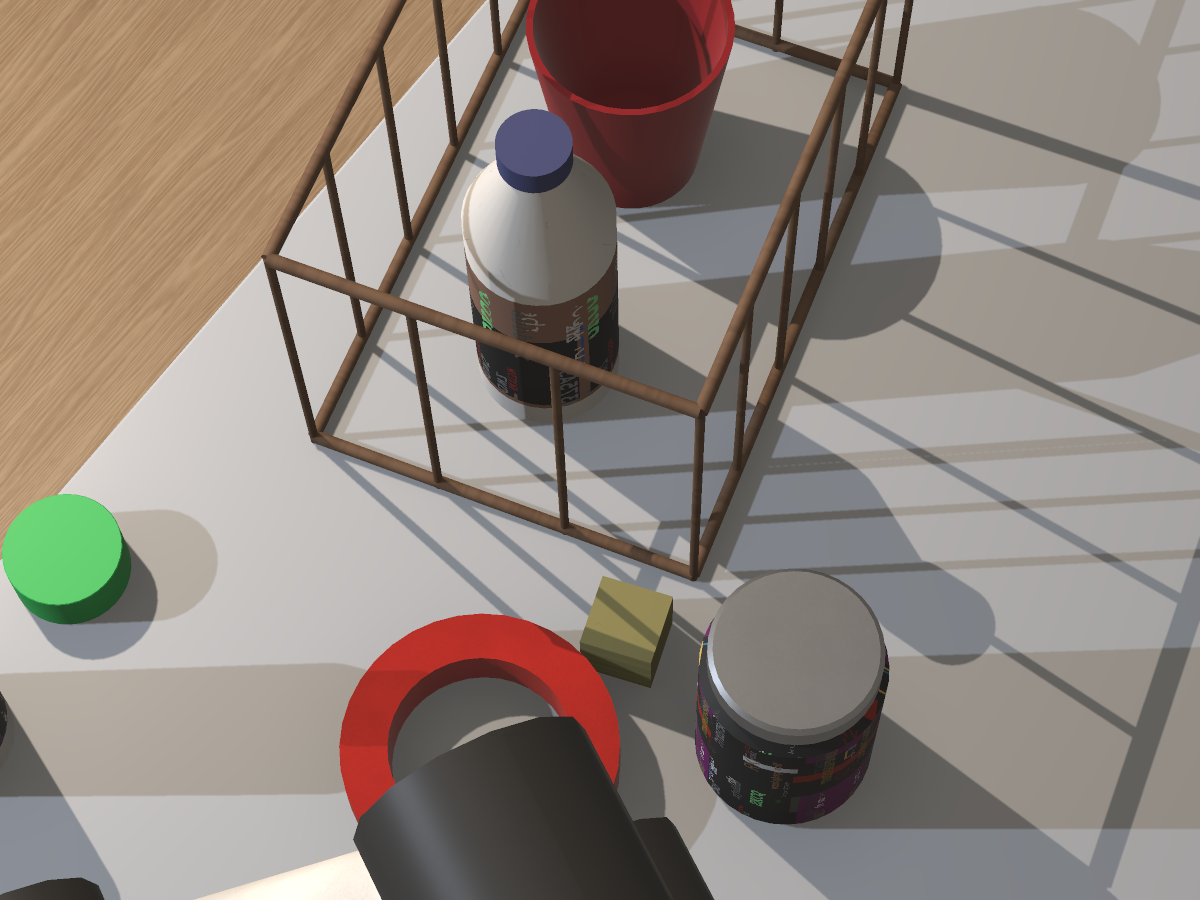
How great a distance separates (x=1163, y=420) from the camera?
48.03 inches

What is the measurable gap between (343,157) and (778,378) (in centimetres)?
96.1

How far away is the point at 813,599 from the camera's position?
1.065m

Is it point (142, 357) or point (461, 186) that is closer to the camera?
point (461, 186)

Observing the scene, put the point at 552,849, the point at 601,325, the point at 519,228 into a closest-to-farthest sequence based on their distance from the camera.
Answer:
1. the point at 552,849
2. the point at 519,228
3. the point at 601,325

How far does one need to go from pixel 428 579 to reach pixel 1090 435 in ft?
0.976

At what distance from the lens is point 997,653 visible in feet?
3.859

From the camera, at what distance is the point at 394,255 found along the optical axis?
125.3cm

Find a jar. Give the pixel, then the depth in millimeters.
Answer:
(789, 695), 1049 millimeters

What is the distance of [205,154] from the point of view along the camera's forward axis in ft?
6.981

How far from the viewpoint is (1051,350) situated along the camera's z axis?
1.235 metres

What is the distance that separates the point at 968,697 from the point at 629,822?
0.384 metres

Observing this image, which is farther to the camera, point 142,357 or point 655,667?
point 142,357

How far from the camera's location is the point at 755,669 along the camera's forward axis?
105.4cm

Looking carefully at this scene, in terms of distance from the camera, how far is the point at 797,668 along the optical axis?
1.054m

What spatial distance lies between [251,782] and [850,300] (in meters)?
0.343

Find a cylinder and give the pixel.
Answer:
[66, 559]

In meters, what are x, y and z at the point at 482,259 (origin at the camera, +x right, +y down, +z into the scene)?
(-0.047, -0.076, 1.107)

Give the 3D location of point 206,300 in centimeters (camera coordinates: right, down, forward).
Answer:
(-29.5, -11.2, 207.6)
